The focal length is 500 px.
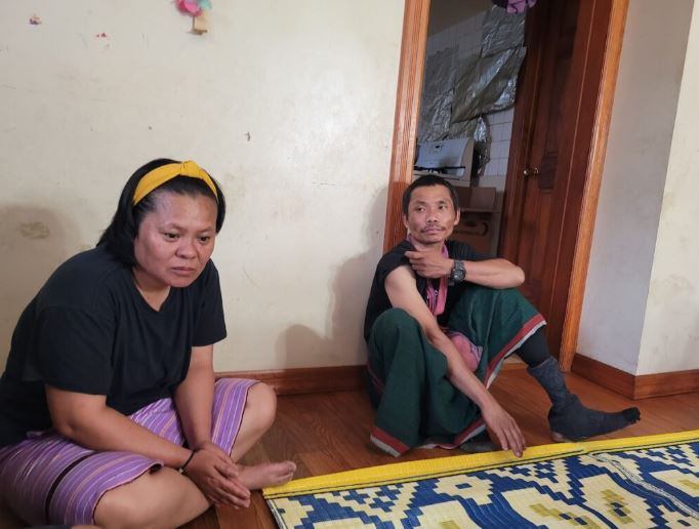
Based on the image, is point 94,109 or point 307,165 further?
point 307,165

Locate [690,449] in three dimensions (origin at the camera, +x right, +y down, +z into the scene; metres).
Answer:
(1.00, 0.54, 1.46)

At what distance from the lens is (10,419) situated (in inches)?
35.4

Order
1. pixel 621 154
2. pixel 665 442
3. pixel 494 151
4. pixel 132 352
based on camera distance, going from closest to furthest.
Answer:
pixel 132 352
pixel 665 442
pixel 621 154
pixel 494 151

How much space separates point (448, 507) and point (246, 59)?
1.32 meters

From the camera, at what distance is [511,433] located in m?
1.28

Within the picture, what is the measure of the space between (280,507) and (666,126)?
186 centimetres

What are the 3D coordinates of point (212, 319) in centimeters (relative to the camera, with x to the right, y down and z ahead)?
(-30, 12, 110)

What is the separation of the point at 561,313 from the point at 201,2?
181 cm

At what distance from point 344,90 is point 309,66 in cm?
14

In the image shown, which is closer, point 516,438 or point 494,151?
point 516,438

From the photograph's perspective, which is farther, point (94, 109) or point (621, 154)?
point (621, 154)

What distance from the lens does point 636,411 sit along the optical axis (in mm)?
1438

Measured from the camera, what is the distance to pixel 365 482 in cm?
118

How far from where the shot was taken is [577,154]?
7.04 ft

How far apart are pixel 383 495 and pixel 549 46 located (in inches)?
98.0

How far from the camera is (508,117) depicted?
10.1ft

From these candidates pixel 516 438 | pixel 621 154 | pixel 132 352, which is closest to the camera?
pixel 132 352

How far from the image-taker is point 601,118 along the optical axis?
81.6 inches

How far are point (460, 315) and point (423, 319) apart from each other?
20cm

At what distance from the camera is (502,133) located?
124 inches

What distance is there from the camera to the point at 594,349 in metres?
2.10

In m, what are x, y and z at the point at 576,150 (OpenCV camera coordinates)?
(0.98, -0.49, 2.15)
